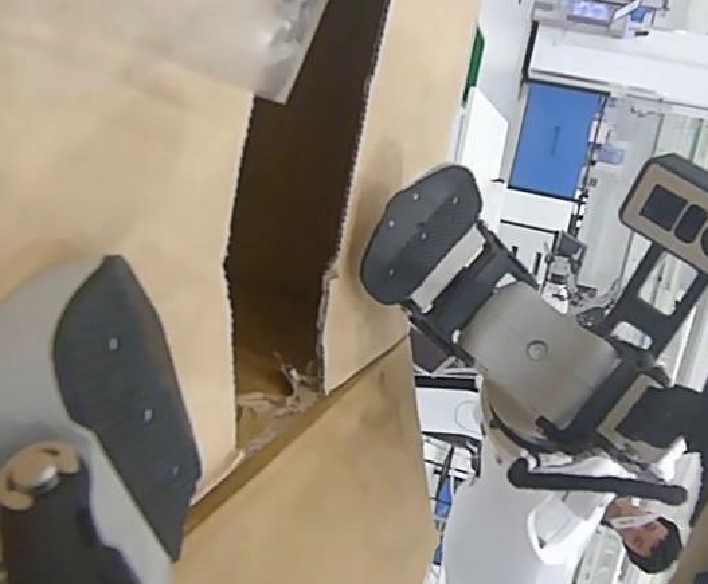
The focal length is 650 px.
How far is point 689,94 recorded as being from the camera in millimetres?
4854

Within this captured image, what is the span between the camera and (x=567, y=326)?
0.822ft

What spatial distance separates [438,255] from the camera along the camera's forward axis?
24.5 cm

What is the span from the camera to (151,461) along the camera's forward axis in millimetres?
103

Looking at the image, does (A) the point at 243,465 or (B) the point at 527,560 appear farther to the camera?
(B) the point at 527,560

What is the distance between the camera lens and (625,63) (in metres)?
5.098

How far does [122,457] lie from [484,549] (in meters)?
0.364

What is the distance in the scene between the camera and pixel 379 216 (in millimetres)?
246

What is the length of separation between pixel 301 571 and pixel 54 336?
0.135m

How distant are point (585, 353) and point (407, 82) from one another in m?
0.124

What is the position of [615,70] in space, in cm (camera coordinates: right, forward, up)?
(217.7, 514.1, 185.1)

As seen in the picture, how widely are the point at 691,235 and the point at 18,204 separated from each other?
26.4cm

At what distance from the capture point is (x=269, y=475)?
0.185 m

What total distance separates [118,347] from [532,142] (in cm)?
648.6

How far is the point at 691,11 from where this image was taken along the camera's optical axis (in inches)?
205.40

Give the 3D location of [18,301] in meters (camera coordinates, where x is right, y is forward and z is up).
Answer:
(-0.047, 0.094, -0.001)

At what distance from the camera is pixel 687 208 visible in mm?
268

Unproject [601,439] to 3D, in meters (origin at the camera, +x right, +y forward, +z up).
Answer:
(0.092, 0.233, -0.055)

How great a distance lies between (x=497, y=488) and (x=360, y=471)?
16.7cm
